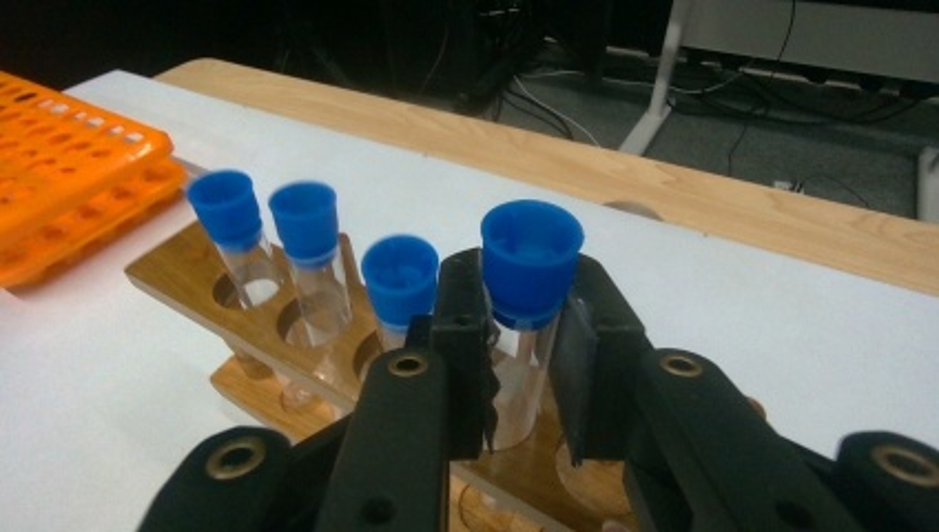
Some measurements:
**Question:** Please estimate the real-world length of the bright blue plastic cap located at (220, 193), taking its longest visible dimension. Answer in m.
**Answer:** 0.022

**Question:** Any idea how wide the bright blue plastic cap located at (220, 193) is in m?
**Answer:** 0.015

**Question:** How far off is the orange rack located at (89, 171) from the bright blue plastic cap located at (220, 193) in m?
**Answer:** 0.221

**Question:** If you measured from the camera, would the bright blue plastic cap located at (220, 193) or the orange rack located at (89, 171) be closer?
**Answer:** bright blue plastic cap

